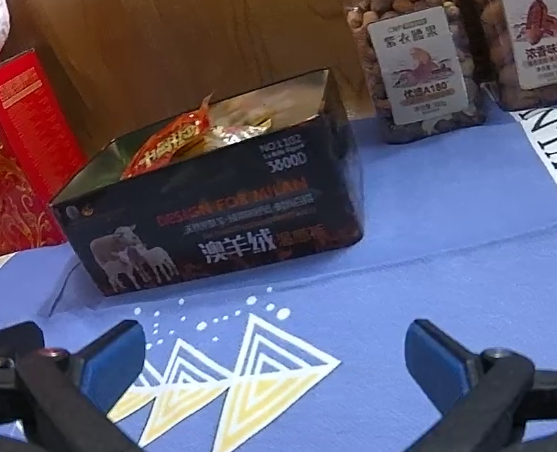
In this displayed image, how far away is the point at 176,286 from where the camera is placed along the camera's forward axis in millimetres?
299

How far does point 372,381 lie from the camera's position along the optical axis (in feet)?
0.62

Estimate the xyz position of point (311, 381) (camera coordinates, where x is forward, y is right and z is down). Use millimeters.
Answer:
(199, 14, 66)

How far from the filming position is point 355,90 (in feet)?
1.37

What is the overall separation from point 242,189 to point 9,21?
34.8cm

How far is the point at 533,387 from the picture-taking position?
0.08 m

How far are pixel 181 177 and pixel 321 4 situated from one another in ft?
0.73

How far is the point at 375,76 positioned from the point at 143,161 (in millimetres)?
174

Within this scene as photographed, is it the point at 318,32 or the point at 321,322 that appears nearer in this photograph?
the point at 321,322

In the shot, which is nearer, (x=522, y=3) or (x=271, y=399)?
(x=271, y=399)

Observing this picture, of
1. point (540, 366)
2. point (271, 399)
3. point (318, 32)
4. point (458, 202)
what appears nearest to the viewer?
point (540, 366)

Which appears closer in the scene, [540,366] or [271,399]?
[540,366]

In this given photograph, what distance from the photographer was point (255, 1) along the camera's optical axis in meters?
0.39

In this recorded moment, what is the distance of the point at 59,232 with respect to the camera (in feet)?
1.40

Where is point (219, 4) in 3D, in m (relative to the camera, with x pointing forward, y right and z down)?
(0.390, -0.052, -0.192)

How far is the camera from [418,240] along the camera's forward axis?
0.26 meters

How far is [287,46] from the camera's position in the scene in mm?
406

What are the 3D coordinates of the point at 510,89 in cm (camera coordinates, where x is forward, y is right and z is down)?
(31.8, 17.0, -9.9)

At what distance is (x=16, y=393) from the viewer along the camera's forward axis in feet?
0.26

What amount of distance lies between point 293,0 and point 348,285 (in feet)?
0.86

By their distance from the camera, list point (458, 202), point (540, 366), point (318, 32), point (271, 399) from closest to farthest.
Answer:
point (540, 366) → point (271, 399) → point (458, 202) → point (318, 32)

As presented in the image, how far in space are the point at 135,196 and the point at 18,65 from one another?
257 millimetres
